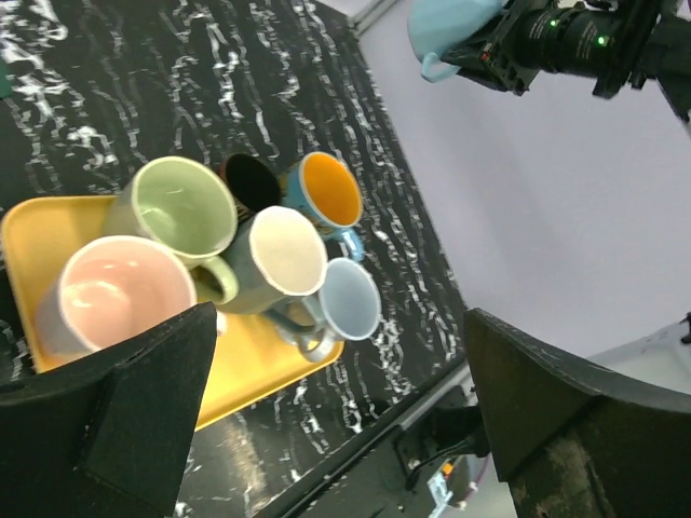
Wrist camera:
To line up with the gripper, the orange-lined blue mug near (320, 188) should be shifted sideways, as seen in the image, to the right.
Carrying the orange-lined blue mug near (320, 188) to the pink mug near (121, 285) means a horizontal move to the left in the frame.
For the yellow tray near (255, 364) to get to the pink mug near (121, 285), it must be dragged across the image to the left.
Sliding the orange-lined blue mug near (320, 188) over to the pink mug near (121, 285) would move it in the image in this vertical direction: down.
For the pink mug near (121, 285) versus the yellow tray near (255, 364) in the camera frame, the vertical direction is up.
